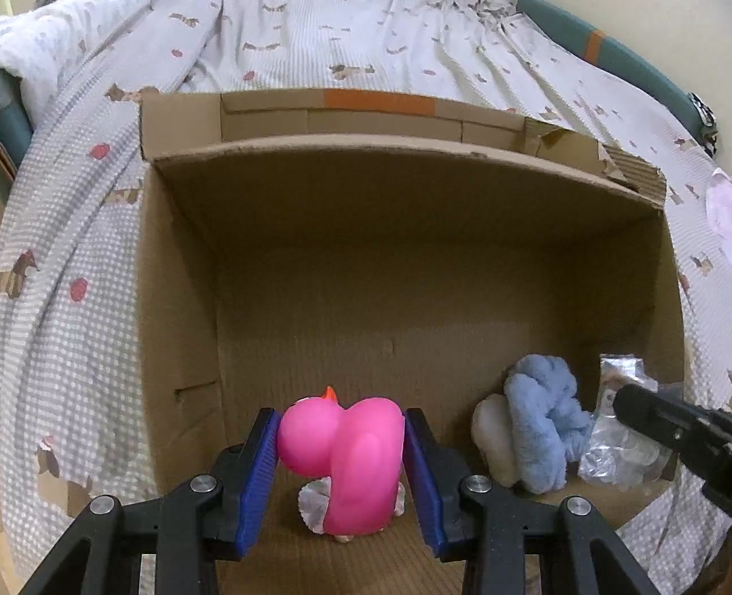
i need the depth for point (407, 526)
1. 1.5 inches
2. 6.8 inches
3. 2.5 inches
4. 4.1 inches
2
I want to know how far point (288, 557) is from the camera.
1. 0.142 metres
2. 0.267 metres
1
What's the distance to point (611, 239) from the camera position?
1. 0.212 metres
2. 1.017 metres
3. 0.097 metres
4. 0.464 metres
1
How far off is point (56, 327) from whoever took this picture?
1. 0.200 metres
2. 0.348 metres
1
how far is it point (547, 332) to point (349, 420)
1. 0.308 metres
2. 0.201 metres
2
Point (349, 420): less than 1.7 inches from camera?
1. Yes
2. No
2
